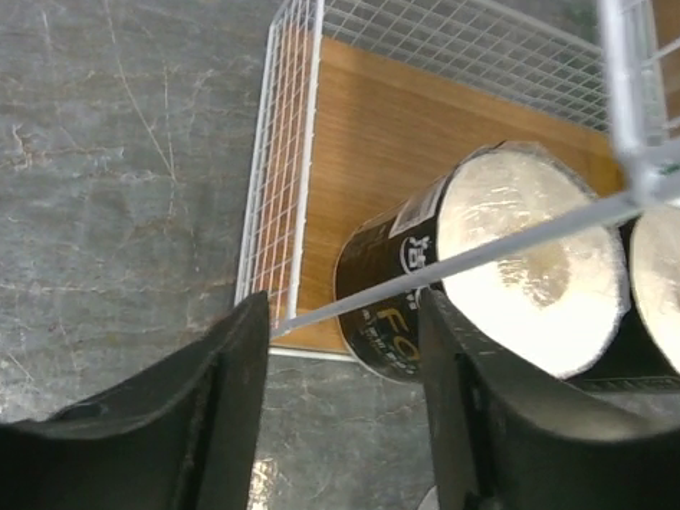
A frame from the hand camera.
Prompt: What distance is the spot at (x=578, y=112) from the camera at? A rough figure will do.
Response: 0.44 meters.

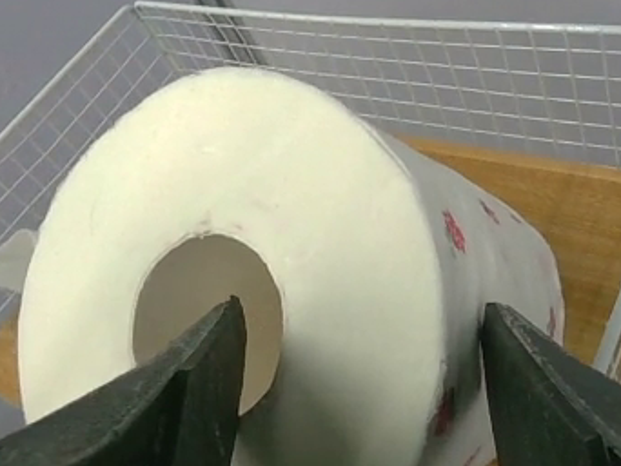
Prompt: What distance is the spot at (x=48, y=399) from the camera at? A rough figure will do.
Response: 0.17 meters.

